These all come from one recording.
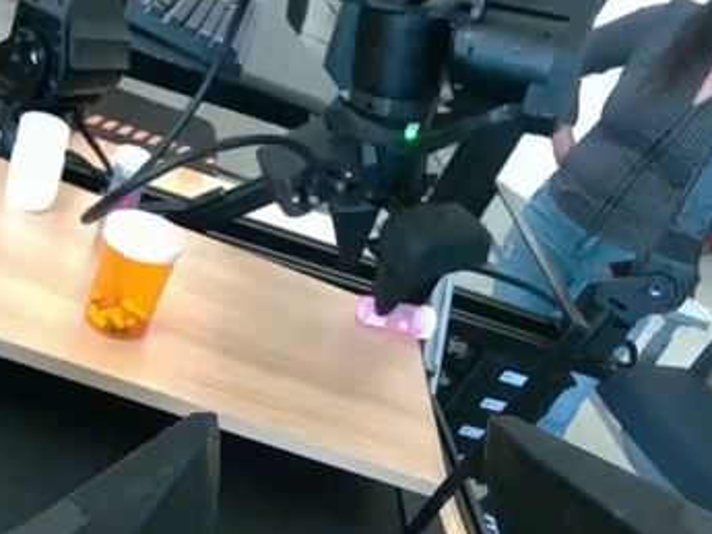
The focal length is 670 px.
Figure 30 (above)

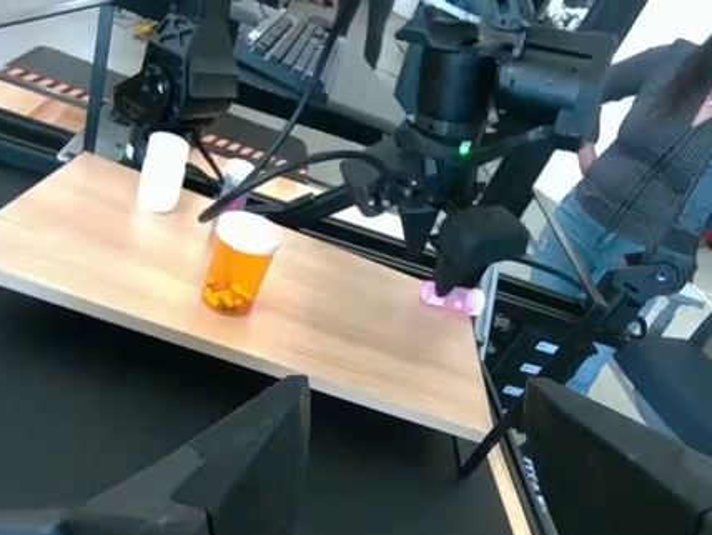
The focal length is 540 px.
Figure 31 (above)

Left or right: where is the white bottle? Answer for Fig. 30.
left
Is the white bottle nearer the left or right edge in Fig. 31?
left
